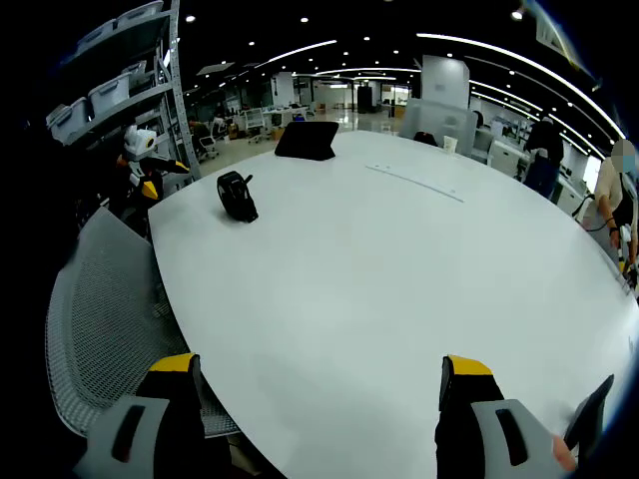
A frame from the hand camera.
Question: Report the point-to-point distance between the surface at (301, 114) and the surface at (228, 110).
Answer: The surface at (228, 110) lies at a distance from the surface at (301, 114) of about 2.48 m.

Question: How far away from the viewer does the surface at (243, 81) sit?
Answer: The distance between the lens and the surface at (243, 81) is 4.16 m.

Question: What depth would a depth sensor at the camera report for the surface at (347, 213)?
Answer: The range from the camera to the surface at (347, 213) is 0.37 m.

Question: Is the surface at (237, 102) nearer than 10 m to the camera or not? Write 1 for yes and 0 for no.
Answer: 1

